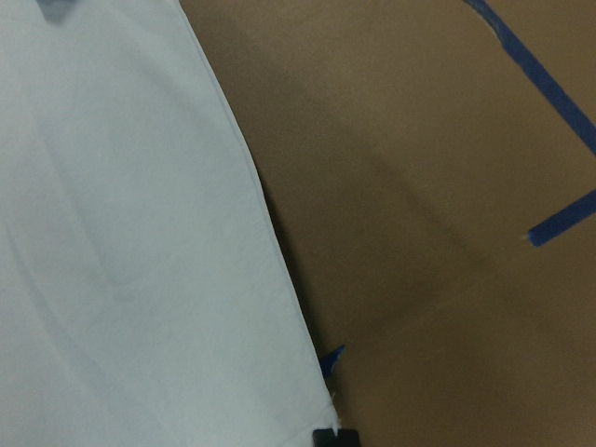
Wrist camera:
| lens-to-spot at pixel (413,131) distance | 10.3 inches |
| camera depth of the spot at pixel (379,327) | 9.7 inches |
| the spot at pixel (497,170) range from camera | 9.8 inches |
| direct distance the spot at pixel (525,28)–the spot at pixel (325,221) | 6.6 inches |
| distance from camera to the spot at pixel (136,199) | 11.6 inches |
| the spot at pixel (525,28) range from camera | 10.2 inches |
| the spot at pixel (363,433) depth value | 9.4 inches |
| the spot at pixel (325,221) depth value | 10.4 inches |
